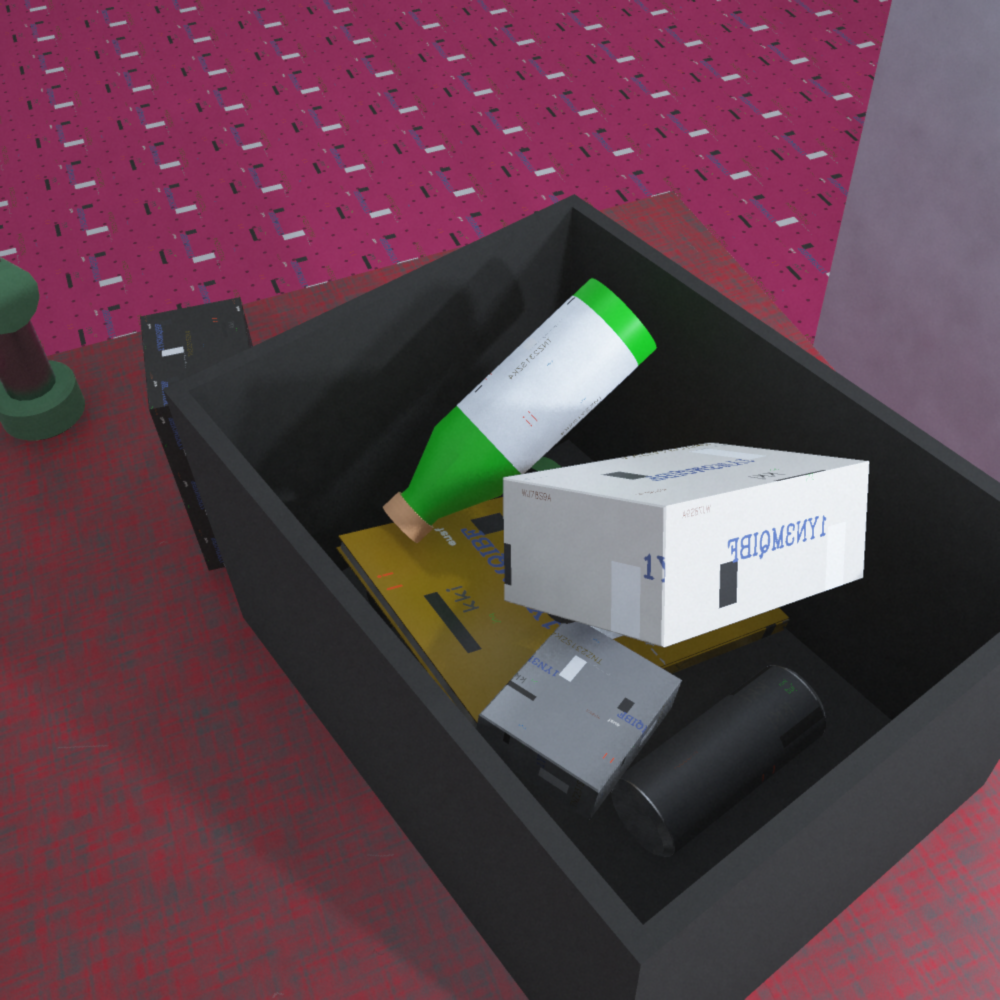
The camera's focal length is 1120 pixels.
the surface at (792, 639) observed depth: 762 mm
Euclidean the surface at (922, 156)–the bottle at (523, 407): 682 mm
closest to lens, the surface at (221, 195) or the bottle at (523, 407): the bottle at (523, 407)
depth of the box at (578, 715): 554 mm
